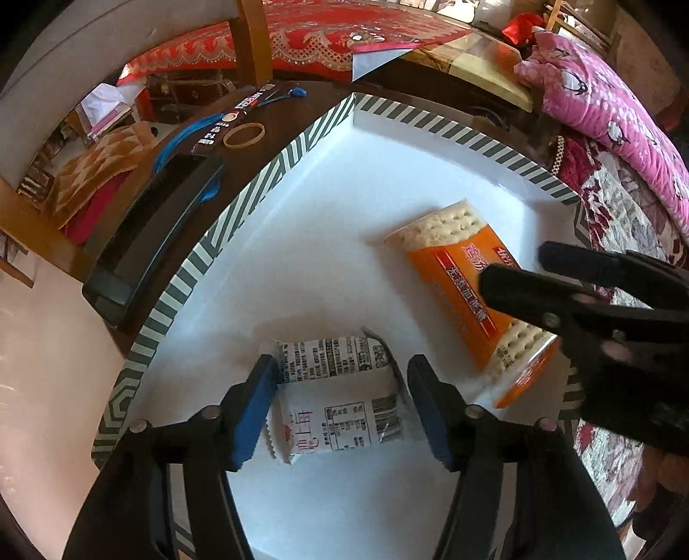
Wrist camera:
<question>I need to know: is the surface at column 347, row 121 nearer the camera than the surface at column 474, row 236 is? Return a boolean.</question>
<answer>False</answer>
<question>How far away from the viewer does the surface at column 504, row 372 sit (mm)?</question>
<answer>114 millimeters</answer>
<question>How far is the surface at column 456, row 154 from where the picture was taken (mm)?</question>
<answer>192 millimeters</answer>
